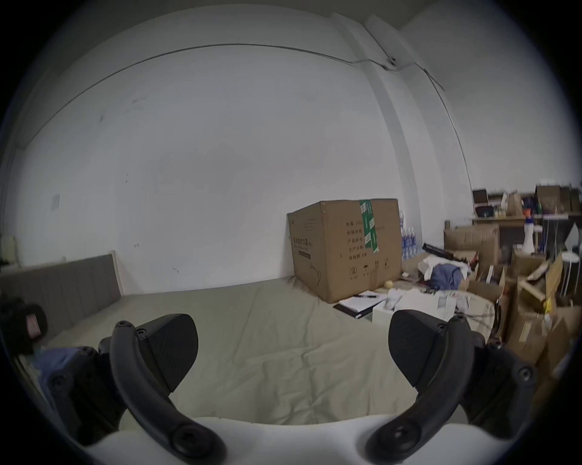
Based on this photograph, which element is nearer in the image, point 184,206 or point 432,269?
point 432,269

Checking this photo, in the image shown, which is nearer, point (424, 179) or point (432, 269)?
point (432, 269)

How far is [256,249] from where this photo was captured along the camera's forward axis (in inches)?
50.56

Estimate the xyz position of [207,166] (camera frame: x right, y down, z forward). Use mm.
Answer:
(-644, -511, 1170)

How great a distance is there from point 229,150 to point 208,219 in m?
0.57

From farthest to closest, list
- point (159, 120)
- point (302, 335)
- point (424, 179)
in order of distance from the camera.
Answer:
point (424, 179) > point (159, 120) > point (302, 335)

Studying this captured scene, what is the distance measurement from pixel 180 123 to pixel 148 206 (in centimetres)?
74.7

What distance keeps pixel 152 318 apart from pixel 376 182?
85.26 inches

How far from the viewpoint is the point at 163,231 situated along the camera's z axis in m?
1.07

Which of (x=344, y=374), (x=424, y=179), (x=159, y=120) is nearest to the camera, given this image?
(x=344, y=374)

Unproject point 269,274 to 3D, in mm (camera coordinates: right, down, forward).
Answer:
(-168, 323, 1308)

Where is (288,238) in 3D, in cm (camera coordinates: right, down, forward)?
(-2.0, 4.1, 135.9)

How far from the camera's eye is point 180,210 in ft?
3.66

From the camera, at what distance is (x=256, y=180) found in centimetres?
128.5

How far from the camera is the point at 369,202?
839 mm

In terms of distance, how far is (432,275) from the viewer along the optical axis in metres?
0.67

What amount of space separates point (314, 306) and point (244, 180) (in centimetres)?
101.5

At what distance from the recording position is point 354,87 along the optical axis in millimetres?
1641

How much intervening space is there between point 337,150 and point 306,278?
123.0cm

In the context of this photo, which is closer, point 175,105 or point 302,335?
point 302,335

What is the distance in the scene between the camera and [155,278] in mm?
1040

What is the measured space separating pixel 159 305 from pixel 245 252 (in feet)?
2.38

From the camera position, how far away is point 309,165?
1.41m
